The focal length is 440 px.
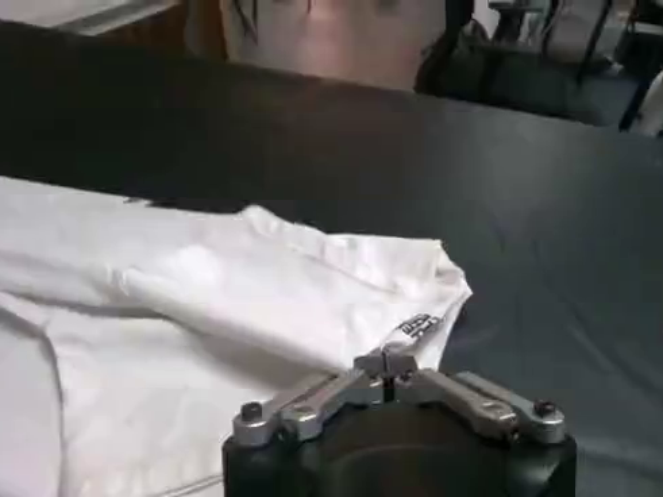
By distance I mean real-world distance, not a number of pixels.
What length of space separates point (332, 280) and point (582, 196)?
29.2cm

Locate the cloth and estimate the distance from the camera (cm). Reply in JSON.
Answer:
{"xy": [378, 305], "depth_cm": 27.6}

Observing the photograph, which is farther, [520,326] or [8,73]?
[8,73]

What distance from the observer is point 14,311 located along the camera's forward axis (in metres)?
0.289

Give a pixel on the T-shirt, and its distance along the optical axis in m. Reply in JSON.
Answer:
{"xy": [199, 311], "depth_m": 0.263}

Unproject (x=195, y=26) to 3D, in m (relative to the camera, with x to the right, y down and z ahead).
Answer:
(-0.381, -0.623, 1.266)

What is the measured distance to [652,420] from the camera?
0.801 ft

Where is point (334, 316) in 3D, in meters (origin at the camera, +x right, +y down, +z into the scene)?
(0.002, 0.041, 0.267)

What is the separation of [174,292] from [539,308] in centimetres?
25.0

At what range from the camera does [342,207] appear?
0.401m

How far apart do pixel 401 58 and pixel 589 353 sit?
341.4cm

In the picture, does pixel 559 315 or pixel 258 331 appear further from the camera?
pixel 559 315

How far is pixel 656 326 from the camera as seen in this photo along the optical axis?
299 mm

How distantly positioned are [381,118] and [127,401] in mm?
423

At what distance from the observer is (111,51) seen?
70.2 centimetres

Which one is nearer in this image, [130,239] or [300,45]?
[130,239]

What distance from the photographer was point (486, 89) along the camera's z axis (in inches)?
57.07

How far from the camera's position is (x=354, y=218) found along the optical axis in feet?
1.274

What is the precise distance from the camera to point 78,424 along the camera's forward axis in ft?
0.781

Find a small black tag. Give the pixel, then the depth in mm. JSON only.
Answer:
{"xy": [420, 324], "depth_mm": 265}
